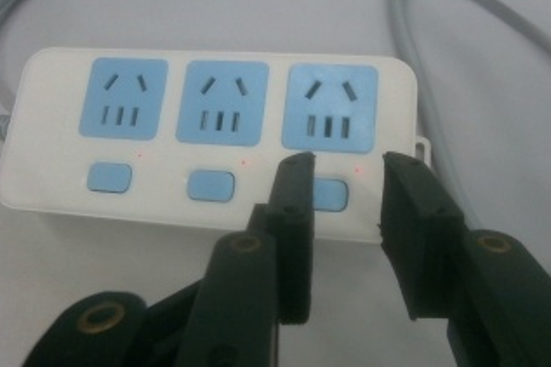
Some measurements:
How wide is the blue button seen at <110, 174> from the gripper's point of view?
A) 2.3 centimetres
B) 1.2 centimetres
B)

